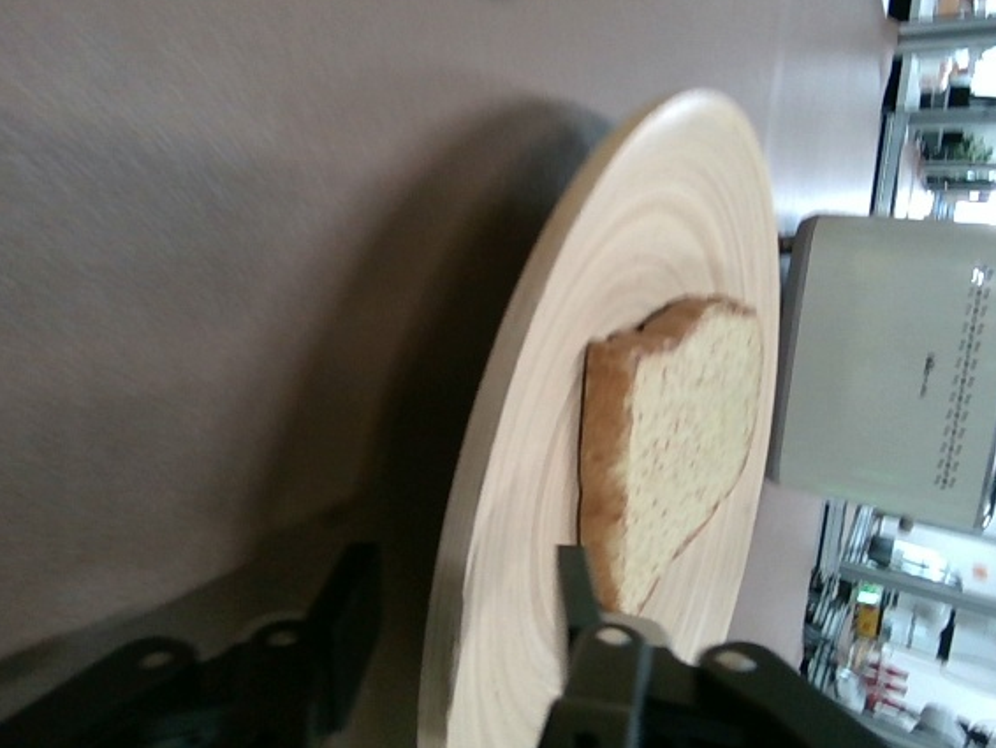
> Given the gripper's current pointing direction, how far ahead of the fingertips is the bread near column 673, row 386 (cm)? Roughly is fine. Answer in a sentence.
In the pointing direction, the distance still to close between the jaws and the bread near column 673, row 386 is 8 centimetres.
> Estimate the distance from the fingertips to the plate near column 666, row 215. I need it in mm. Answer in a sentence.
From the end effector fingertips to the plate near column 666, row 215 it is 148 millimetres.
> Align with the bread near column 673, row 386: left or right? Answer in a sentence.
The bread near column 673, row 386 lies to the gripper's right.
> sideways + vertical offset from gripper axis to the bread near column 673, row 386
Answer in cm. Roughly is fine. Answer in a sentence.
The sideways and vertical offset from the gripper's axis to the bread near column 673, row 386 is 7 centimetres to the right and 4 centimetres up.
